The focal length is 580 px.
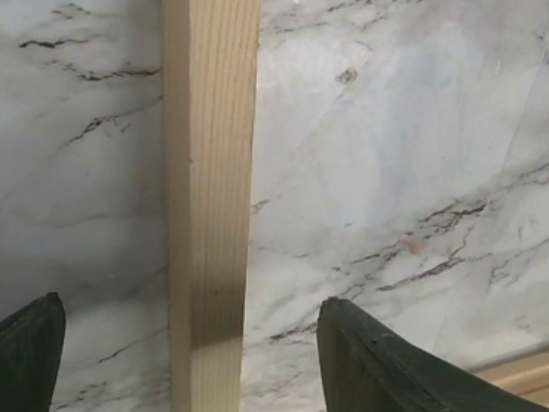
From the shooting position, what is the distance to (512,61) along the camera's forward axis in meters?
0.18

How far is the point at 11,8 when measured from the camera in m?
0.11

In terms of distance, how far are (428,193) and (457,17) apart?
0.174 ft

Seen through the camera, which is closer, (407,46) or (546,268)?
(407,46)

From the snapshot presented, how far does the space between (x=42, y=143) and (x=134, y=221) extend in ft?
0.10

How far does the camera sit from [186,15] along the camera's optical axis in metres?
0.11

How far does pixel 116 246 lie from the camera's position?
147 millimetres

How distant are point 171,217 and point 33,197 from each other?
3.4cm

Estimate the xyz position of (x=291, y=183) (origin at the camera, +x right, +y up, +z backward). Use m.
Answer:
(0.004, 0.006, -0.163)

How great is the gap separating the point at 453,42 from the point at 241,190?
77mm

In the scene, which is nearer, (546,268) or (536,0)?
(536,0)

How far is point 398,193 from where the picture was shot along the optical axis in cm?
18.2

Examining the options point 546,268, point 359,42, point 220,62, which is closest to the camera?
point 220,62

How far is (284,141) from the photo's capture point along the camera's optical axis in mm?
156

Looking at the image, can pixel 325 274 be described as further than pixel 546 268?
No

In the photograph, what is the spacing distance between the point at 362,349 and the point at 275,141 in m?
0.07

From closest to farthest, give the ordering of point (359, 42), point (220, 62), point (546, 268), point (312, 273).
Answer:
point (220, 62) → point (359, 42) → point (312, 273) → point (546, 268)

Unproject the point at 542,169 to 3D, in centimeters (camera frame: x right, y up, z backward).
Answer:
(9.1, 1.2, -20.8)

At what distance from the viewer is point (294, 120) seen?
154 mm

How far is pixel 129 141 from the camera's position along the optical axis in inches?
5.36

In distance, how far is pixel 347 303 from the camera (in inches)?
5.51

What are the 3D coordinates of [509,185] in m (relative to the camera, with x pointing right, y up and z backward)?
(0.079, 0.006, -0.204)
